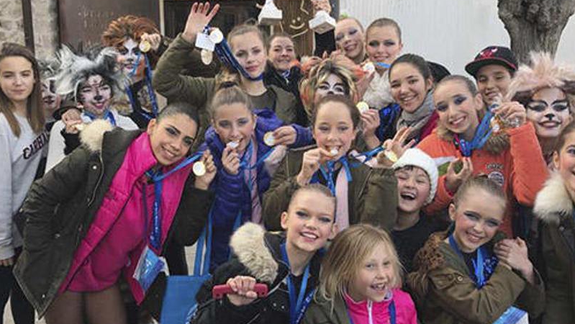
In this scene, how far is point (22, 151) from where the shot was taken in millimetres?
3392

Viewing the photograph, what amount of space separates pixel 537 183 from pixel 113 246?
216 cm

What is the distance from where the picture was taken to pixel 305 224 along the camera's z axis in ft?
8.93

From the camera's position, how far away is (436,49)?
10373mm

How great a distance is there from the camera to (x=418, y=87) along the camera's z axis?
359cm

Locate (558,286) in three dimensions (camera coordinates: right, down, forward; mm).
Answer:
(1286, 588, 2855)

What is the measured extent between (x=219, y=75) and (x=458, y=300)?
2100 mm

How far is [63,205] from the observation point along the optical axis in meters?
3.01

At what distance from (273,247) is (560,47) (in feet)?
31.6

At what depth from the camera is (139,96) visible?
4.36 meters

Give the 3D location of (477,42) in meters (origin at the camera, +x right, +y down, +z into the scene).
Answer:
(3.33, -2.10, 10.53)

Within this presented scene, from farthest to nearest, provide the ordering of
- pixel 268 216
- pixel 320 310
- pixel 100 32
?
pixel 100 32, pixel 268 216, pixel 320 310

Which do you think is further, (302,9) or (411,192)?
(302,9)

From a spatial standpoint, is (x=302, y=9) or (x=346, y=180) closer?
(x=346, y=180)

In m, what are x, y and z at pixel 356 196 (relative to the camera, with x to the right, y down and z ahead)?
(0.35, 0.18, 3.07)

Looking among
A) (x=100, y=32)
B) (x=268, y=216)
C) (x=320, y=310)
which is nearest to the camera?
(x=320, y=310)

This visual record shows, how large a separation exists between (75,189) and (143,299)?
704 millimetres

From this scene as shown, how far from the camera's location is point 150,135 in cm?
310

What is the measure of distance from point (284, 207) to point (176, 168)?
1.93 feet

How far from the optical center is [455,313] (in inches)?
109

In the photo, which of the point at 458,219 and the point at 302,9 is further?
the point at 302,9

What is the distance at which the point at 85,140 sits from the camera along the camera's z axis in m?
2.99

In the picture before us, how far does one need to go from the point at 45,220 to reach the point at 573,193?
98.8 inches
